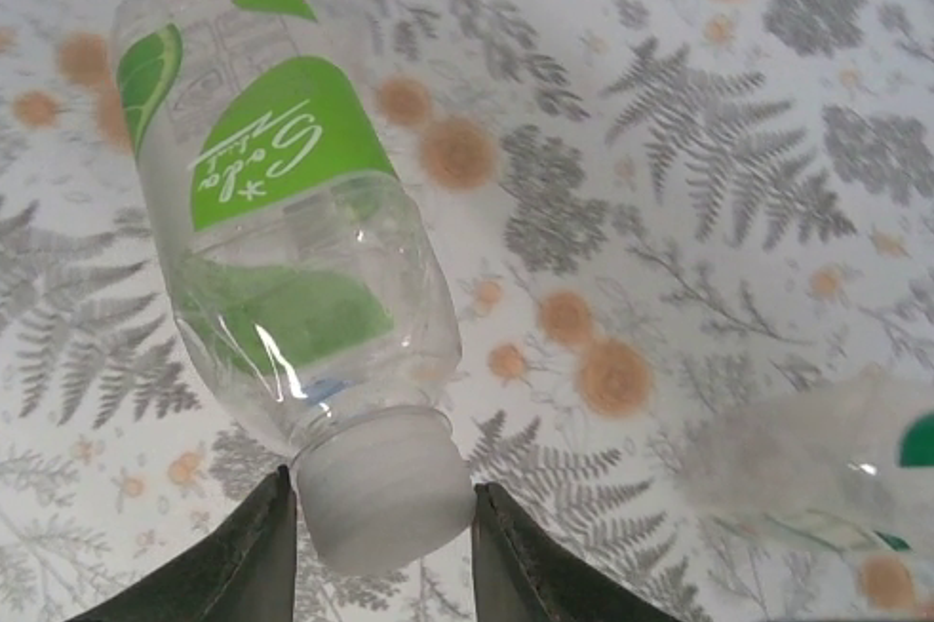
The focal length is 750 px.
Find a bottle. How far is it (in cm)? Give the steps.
Pixel: (314, 314)
Edges: (175, 315), (419, 218)
Apparent span = sqrt((419 - 175)^2 + (315 - 218)^2) = 263 px
Actual span: about 5.3 cm
Distance from the camera = focal length * actual span / apparent span = 750 * 5.3 / 263 = 15.1 cm
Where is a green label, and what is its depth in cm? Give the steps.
Pixel: (299, 132)
Edges: (199, 157), (364, 111)
Apparent span = sqrt((364 - 199)^2 + (157 - 111)^2) = 171 px
Actual span: about 3.7 cm
Distance from the camera = focal length * actual span / apparent span = 750 * 3.7 / 171 = 16.2 cm
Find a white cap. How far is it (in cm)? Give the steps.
Pixel: (383, 485)
Edges: (355, 422), (412, 559)
Apparent span = sqrt((412 - 355)^2 + (559 - 422)^2) = 148 px
Actual span: about 2.8 cm
Distance from the camera = focal length * actual span / apparent span = 750 * 2.8 / 148 = 14.2 cm
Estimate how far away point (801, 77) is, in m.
0.420
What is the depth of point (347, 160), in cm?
15.0
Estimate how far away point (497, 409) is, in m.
0.390
